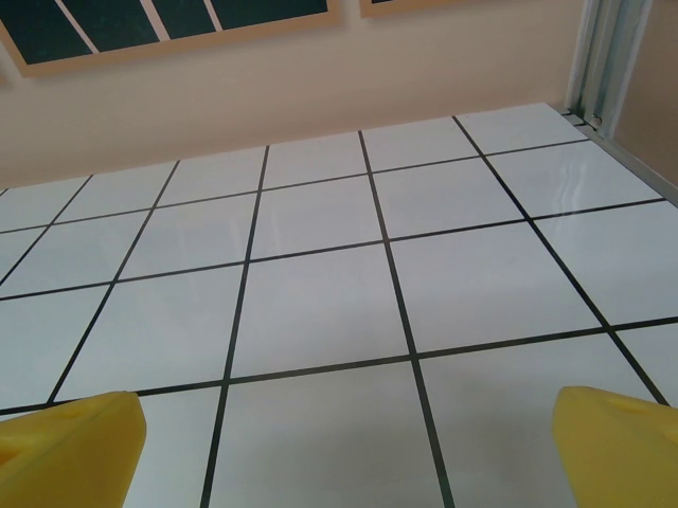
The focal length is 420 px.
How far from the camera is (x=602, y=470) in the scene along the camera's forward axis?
0.08 m

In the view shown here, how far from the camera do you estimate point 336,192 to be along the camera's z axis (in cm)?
35.4

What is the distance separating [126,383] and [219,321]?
6.0 cm

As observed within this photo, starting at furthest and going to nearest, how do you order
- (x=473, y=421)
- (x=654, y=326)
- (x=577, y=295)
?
(x=577, y=295) → (x=654, y=326) → (x=473, y=421)

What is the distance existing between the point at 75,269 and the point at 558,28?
0.50 m

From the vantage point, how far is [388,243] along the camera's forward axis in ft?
0.95

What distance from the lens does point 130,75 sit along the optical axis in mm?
424

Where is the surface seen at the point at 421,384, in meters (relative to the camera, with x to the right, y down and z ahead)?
(0.040, 0.061, 0.203)

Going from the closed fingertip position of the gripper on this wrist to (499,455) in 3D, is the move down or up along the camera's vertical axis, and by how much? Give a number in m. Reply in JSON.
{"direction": "down", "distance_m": 0.047}

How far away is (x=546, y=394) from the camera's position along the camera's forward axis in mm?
190

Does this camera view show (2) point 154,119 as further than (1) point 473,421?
Yes

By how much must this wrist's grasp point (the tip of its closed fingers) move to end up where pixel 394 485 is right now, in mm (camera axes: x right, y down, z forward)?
(21, 58, 76)

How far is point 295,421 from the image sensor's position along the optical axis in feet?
0.65

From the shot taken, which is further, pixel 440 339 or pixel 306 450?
pixel 440 339

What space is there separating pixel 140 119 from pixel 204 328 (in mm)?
307

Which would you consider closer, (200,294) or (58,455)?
(58,455)

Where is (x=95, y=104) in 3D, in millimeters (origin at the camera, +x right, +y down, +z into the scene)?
(-257, -163, 438)

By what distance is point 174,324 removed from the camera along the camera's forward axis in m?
0.26

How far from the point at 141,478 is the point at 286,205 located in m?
0.22

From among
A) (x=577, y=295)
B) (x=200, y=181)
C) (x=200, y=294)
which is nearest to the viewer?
(x=577, y=295)

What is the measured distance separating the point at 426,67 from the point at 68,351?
0.41 m

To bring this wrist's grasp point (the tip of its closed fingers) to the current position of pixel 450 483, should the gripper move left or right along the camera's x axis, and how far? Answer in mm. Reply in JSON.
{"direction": "right", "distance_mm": 43}

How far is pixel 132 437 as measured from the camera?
9.0 centimetres

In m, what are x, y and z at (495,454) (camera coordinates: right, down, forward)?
(0.065, 0.082, 0.172)

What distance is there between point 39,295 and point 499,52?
0.47 m

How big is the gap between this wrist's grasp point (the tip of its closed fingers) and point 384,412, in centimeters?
10.9

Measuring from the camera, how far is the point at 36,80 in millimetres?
423
